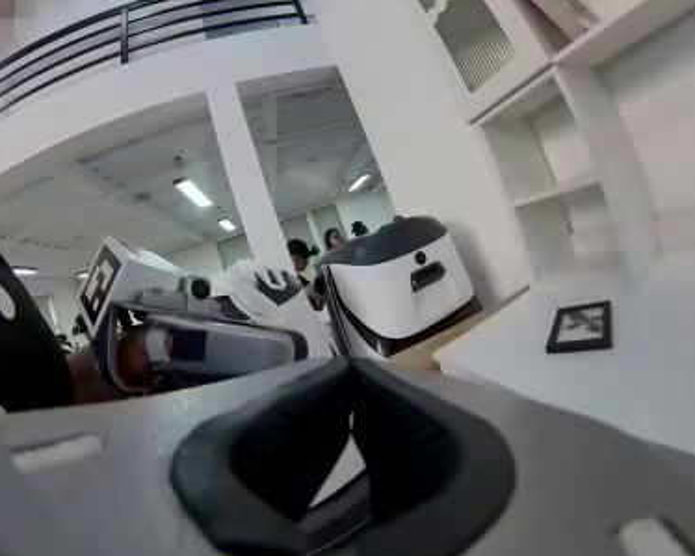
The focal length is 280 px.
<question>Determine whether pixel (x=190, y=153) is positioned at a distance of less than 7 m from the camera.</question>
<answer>yes</answer>
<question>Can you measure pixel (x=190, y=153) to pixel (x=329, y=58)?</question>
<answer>1.87 m</answer>
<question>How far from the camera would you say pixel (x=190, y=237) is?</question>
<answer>4.30 m</answer>
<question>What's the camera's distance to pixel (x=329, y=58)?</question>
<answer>1.78 m</answer>
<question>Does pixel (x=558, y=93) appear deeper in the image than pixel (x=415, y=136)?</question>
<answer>no</answer>
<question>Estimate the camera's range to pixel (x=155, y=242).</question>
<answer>4.35 m</answer>
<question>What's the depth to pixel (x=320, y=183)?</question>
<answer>4.06 m</answer>
